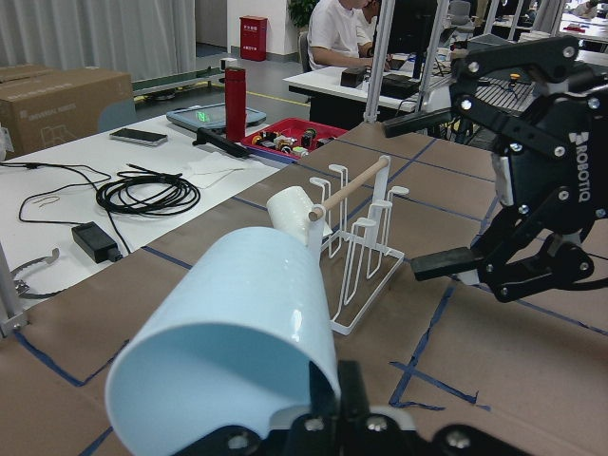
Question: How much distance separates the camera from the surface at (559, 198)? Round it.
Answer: 25 cm

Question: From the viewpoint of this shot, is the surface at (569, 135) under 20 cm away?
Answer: No

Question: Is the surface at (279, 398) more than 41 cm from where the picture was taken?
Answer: No

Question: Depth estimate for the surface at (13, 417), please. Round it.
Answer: 47 cm

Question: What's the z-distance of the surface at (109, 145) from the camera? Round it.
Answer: 131 cm

